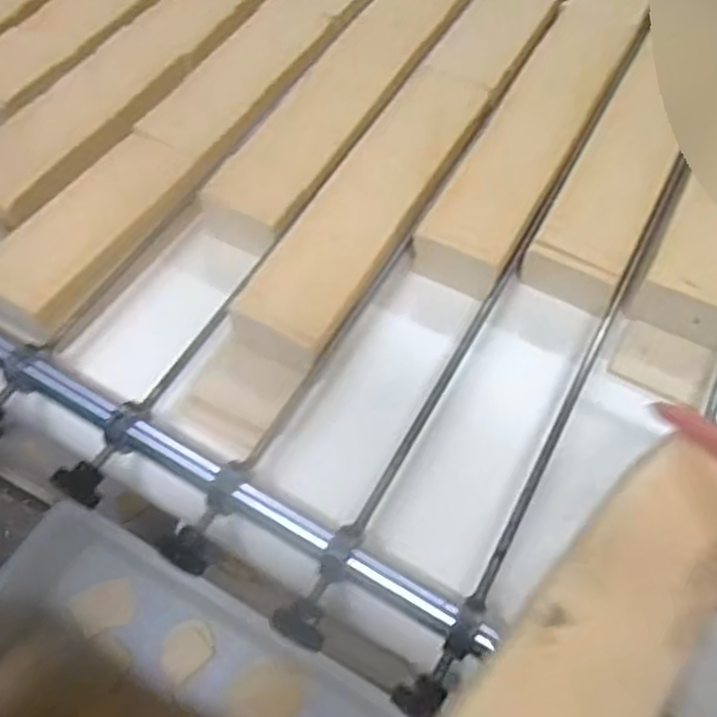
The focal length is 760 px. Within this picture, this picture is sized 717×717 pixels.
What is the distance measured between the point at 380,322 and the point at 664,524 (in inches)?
11.92

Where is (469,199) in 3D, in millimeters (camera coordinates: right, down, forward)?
(94, -134, 644)

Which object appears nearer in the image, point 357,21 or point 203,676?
point 357,21

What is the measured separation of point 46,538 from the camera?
1222 mm

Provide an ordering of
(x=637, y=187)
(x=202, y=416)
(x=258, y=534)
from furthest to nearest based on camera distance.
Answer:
(x=637, y=187)
(x=202, y=416)
(x=258, y=534)

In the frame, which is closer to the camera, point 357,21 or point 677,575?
point 677,575

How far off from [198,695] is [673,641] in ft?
3.172

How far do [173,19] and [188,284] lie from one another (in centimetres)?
30.6

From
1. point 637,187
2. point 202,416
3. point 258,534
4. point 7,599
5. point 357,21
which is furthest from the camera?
point 7,599

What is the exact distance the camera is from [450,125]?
68.5cm

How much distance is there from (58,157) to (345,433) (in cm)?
36.0

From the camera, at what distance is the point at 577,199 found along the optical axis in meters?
0.639

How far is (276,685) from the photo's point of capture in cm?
116.3

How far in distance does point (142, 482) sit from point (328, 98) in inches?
15.37

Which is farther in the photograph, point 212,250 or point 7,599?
point 7,599

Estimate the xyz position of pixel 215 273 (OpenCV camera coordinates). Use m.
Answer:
(-0.128, -0.077, 0.681)

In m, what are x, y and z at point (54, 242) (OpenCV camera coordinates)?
(-0.257, -0.098, 0.642)

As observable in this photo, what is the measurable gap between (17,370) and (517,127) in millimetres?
479

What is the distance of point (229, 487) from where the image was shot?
1.711 ft

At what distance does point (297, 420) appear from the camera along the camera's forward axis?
0.592 meters

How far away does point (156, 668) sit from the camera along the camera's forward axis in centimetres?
120.0

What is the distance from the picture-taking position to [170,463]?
0.535 meters

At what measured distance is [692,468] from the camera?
0.444 m
